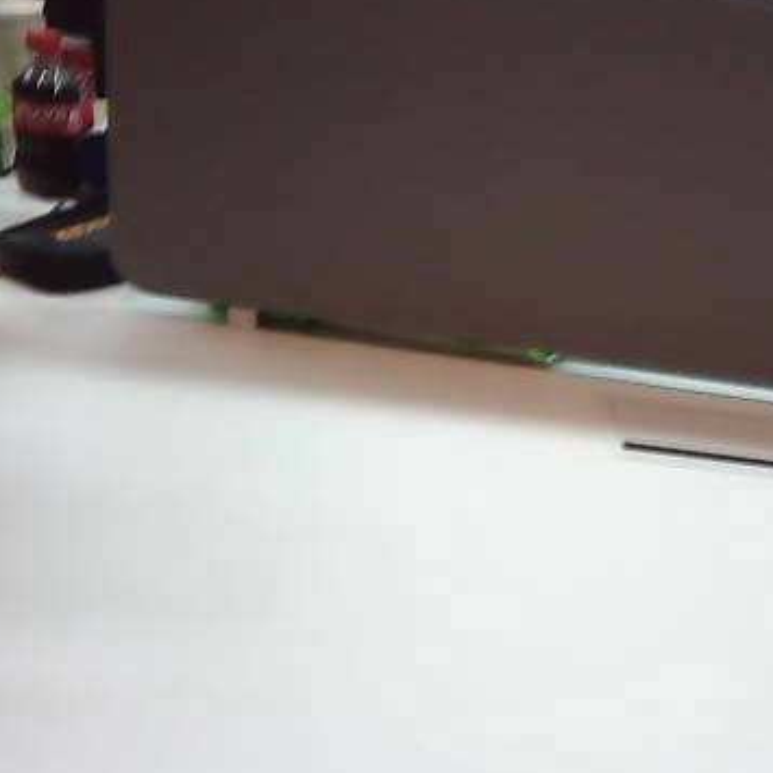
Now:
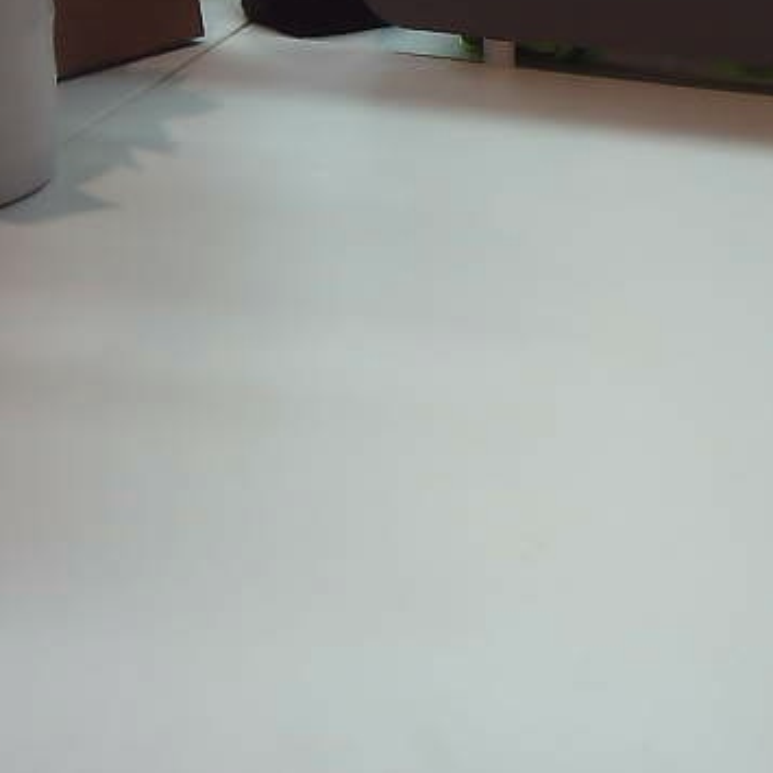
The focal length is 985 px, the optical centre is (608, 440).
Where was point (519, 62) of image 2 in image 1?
[260, 325]
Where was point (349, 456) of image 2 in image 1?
[93, 760]
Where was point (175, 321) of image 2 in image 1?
out of view
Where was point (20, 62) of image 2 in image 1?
out of view
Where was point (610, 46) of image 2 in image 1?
[345, 319]
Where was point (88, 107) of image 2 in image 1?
out of view
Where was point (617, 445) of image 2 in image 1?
[322, 732]
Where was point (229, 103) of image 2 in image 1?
out of view
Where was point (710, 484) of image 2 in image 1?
[394, 763]
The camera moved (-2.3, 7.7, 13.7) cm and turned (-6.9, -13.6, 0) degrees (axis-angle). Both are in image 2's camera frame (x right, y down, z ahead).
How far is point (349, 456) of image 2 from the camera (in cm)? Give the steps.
In image 1: (93, 760)
Lens distortion: small
Corrected for the turn = (93, 760) rotated by (6.9, 13.6, 0) degrees = (373, 612)
Parallax in y = 612 - 456 = 156 px
Pixels from centre = 612 - 440 = 172 px
Depth = (focal length * move down - pixels from centre * move ahead) / parallax = (985 * 7.7 - 172 * 13.7) / 156 = (7584.5 - 2356.4) / 156 = 5228.1 / 156 = 33.5 cm
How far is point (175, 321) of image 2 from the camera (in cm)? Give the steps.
In image 1: out of view, so can't triangulate
Depth by eye: about 40.5 cm
